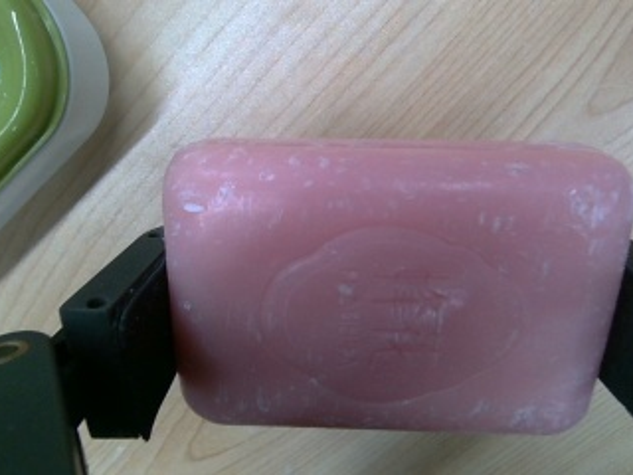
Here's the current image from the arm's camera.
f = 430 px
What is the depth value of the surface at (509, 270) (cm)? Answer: Its depth is about 6.4 cm.
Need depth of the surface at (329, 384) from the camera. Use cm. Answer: 7.3 cm from the camera.
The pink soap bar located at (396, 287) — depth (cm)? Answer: Its depth is about 6.6 cm.
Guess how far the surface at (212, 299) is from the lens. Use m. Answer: Its depth is about 0.070 m.
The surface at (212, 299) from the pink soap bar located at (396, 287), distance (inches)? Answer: Around 1.2 in.
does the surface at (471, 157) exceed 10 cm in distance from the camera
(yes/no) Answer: No
